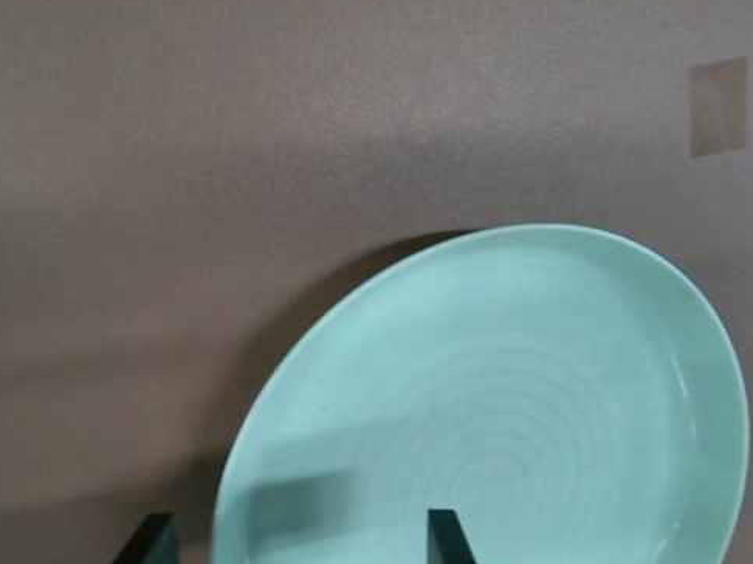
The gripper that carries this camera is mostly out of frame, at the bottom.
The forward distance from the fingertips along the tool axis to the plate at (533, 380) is 3.2 centimeters.
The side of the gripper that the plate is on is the right.
